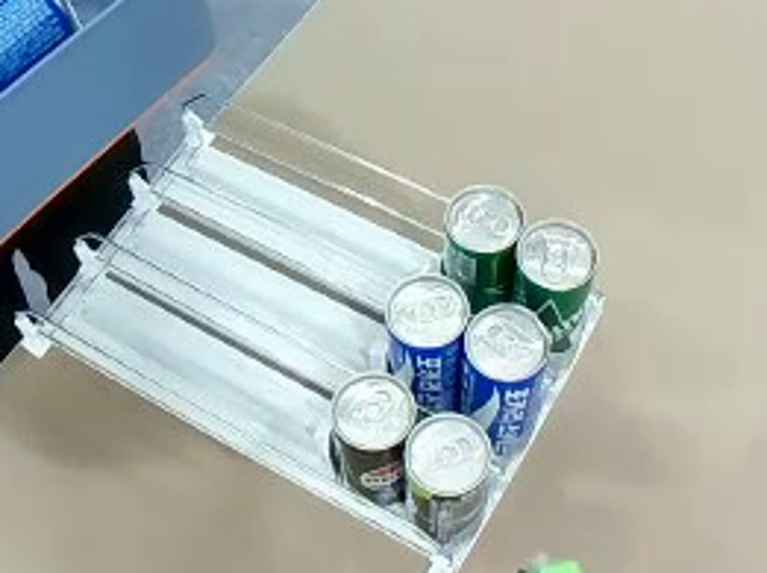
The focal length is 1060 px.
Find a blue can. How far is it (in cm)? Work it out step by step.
Pixel: (503, 348)
Opposite edges: (461, 377), (546, 383)
Span in the image = √((546 − 461)² + (383 − 377)²) = 85 px
Actual span ≈ 5.3 cm
Distance from the camera = focal length × actual span ÷ span in the image = 1060 × 5.3 ÷ 85 = 66.1 cm
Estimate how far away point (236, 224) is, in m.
0.855
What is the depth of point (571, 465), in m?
0.716
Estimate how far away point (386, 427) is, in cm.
62.2
